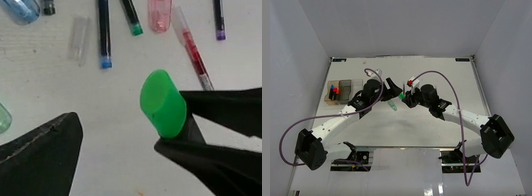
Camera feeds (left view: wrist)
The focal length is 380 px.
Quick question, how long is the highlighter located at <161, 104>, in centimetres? close to 3.6 cm
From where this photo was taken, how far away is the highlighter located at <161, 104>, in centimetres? Roughly 19.1 cm.
